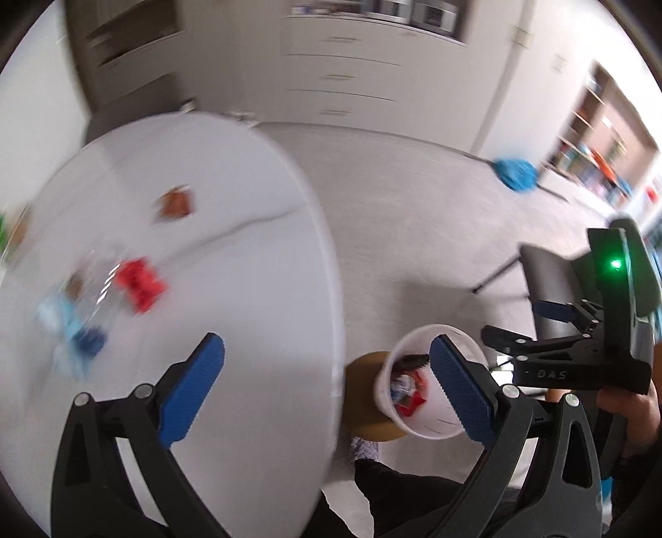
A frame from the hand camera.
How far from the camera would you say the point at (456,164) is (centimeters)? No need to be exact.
about 168 centimeters
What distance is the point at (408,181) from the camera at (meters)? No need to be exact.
about 1.51 meters
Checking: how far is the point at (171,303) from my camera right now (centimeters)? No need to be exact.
about 28 centimeters
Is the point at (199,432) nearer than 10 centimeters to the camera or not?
no
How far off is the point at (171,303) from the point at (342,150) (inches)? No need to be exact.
about 64 inches
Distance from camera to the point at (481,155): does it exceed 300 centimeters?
no
